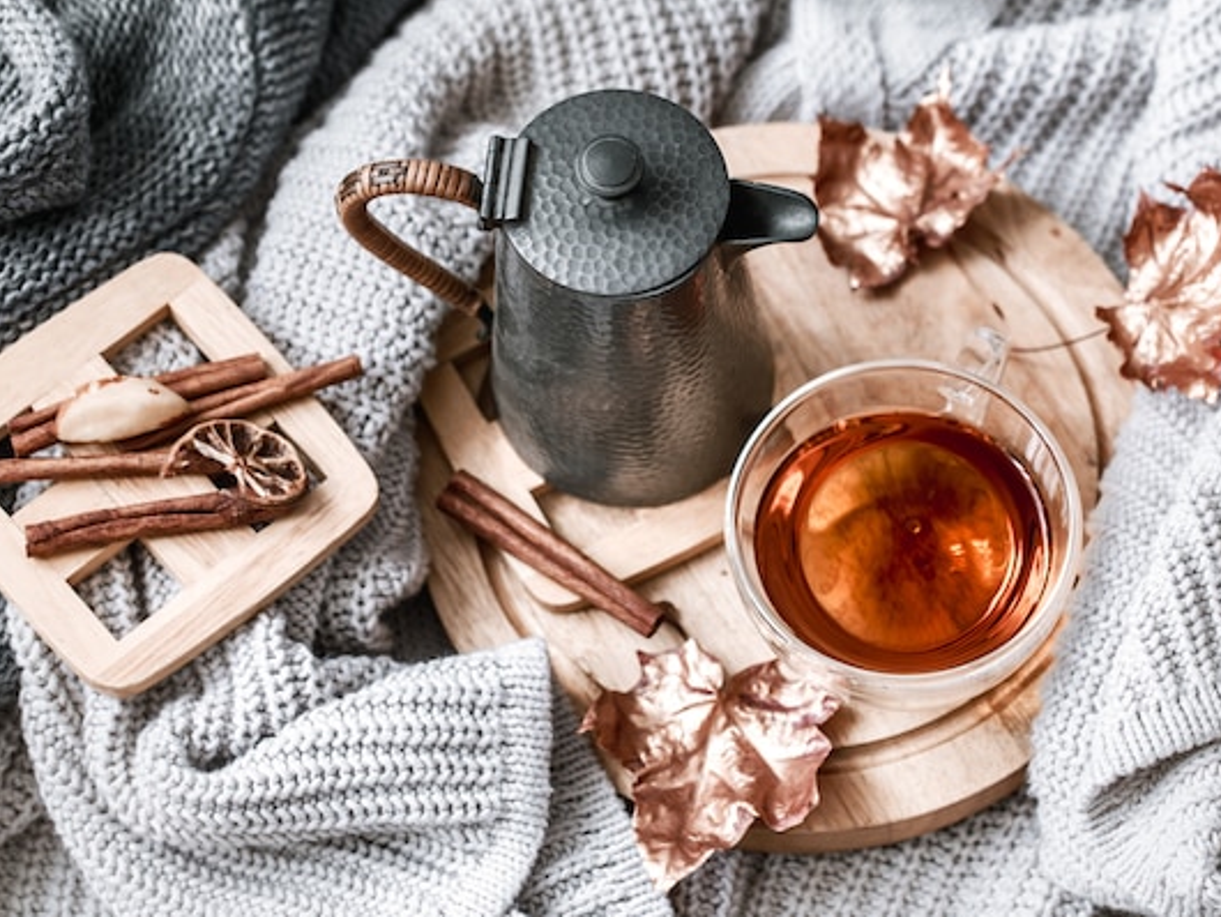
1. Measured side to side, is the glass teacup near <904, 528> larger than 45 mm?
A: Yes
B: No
A
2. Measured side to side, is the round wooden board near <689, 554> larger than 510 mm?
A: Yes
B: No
B
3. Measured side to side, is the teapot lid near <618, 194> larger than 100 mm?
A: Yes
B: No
B
